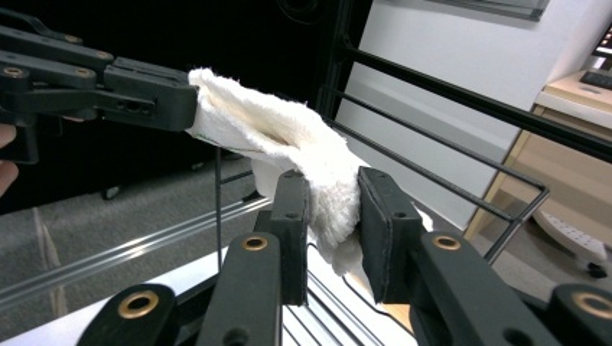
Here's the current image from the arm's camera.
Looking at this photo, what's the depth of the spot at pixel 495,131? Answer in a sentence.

It's about 1.16 m away.

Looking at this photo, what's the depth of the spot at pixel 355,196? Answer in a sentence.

It's about 0.10 m away.

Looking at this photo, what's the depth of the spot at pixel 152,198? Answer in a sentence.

It's about 1.44 m away.

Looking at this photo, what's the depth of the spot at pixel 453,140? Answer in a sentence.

It's about 1.29 m away.

